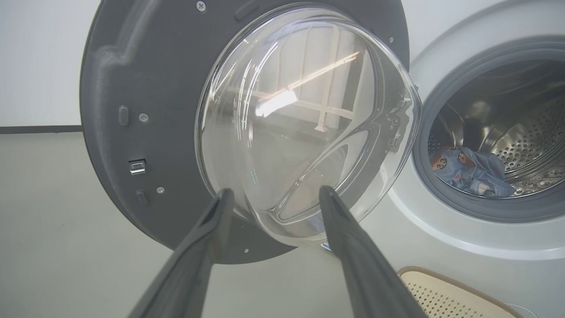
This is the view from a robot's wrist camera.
[INFO] estimated depth of pixel [174, 229]: 24.9 cm
[INFO] depth to the washing machine door at pixel [145, 80]: 18.6 cm
[INFO] closest to lens, the basket at pixel [446, 295] or pixel [147, 70]: Pixel [147, 70]
[INFO] the clothes at pixel [472, 174] depth estimate: 50.3 cm
[INFO] pixel [490, 87] or pixel [437, 233] nearer camera: Pixel [437, 233]
[INFO] pixel [280, 210] or pixel [491, 147] nearer camera: Pixel [280, 210]
[INFO] pixel [216, 175] distance to camera: 23.5 cm
